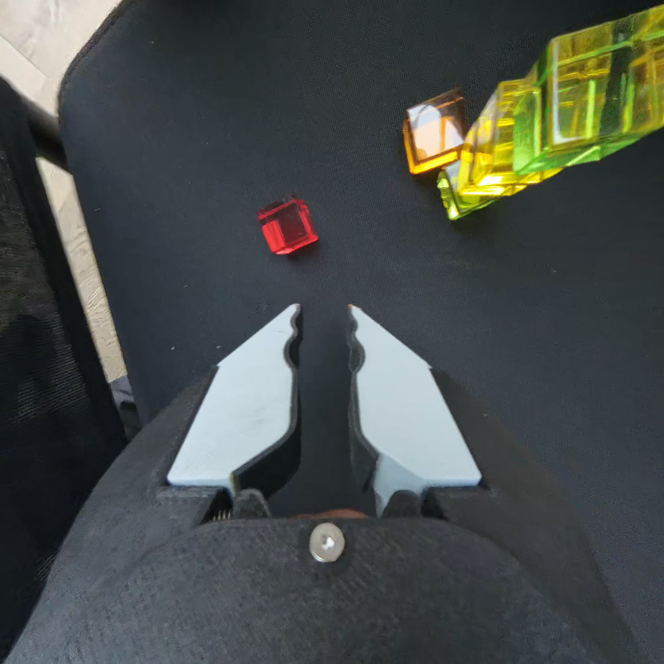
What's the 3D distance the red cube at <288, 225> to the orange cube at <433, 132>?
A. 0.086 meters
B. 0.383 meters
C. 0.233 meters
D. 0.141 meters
A.

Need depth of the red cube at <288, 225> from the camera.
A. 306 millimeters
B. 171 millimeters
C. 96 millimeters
B.

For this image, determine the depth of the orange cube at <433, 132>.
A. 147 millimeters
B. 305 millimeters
A.

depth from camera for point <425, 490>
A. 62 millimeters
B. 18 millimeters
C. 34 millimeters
A.

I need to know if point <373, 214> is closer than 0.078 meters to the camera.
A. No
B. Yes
A.

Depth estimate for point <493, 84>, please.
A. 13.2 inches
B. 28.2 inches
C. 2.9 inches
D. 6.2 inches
D.

